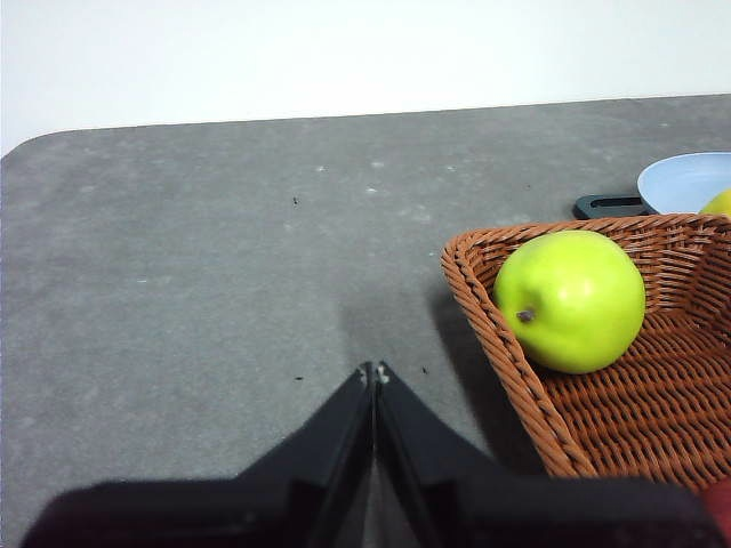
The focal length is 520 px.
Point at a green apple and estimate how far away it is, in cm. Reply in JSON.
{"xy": [571, 299], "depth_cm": 24.0}
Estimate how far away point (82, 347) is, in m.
0.32
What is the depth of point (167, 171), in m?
0.57
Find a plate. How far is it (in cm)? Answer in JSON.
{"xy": [685, 182], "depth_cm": 48.9}
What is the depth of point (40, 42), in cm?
63.1
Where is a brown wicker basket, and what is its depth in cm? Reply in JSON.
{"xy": [640, 400], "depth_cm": 26.6}
